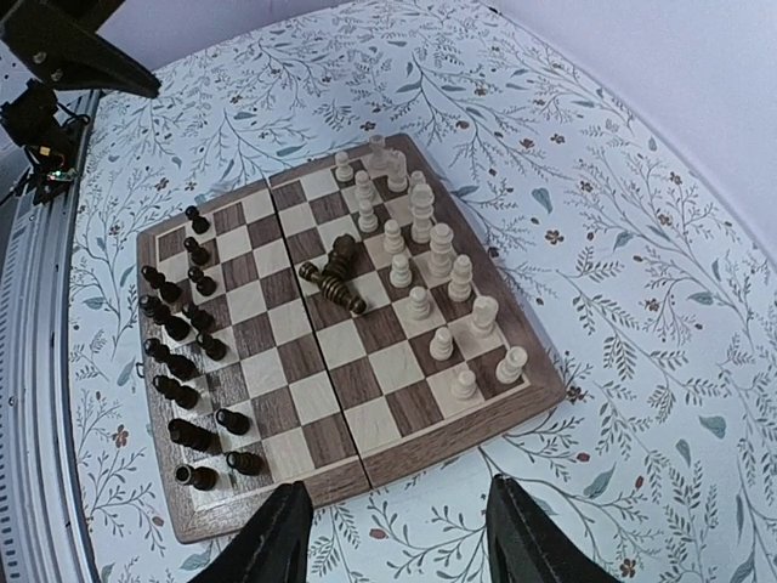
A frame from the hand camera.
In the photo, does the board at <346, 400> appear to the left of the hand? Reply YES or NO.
YES
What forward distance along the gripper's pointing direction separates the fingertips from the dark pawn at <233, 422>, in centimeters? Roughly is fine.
12
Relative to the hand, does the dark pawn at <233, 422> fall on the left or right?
left
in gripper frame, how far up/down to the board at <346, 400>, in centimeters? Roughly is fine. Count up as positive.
-9
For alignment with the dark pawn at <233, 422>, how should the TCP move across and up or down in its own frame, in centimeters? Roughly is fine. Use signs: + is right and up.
-10, -9
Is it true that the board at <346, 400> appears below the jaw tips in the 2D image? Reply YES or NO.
NO
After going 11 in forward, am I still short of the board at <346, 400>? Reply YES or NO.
NO
